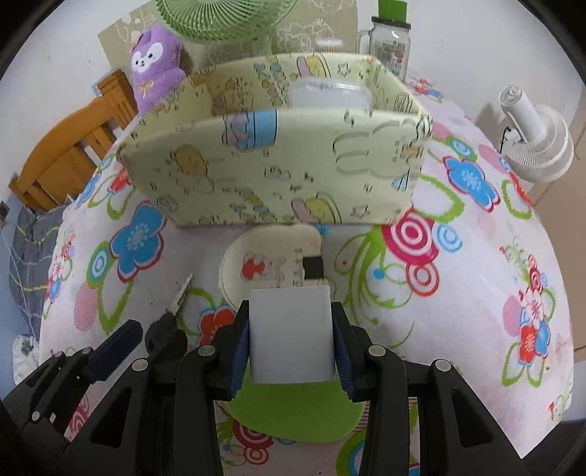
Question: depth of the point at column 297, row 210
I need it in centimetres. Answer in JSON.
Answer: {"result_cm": 15.5}

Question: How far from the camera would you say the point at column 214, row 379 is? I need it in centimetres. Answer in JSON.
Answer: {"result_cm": 6.6}

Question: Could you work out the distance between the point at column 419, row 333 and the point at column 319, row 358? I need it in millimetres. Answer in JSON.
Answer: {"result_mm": 88}

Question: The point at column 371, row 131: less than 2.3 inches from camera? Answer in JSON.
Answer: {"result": false}

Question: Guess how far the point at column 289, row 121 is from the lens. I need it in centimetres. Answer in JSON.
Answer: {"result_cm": 9.3}

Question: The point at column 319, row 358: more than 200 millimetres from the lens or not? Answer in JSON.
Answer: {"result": false}

